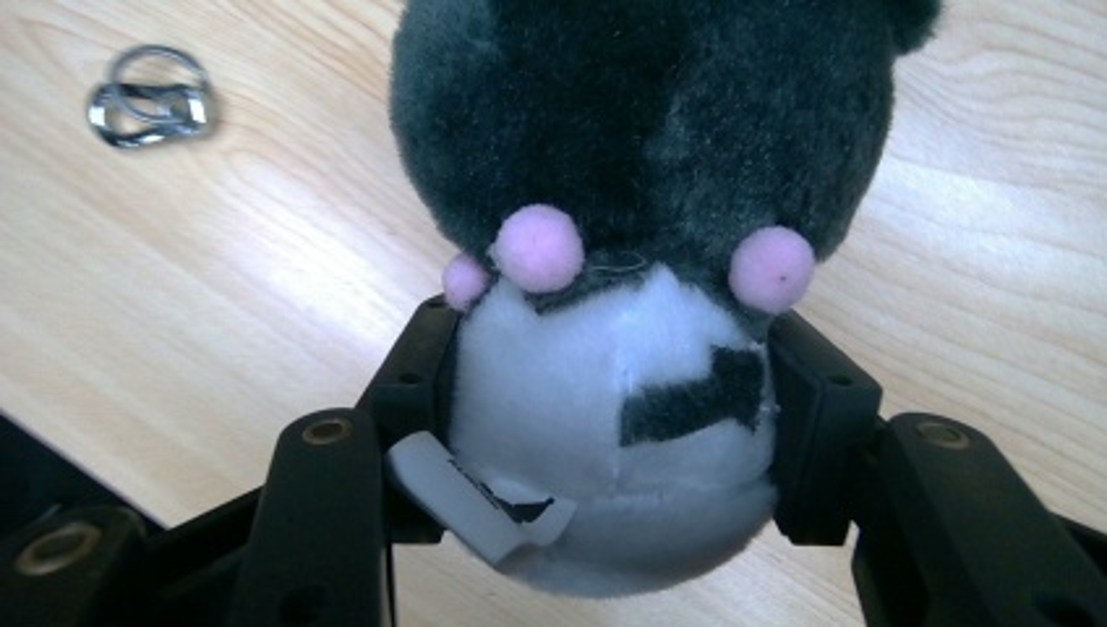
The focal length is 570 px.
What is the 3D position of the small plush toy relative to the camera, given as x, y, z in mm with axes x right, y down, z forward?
(10, -21, 66)
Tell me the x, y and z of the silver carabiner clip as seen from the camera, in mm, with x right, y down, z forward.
(-133, -70, 202)
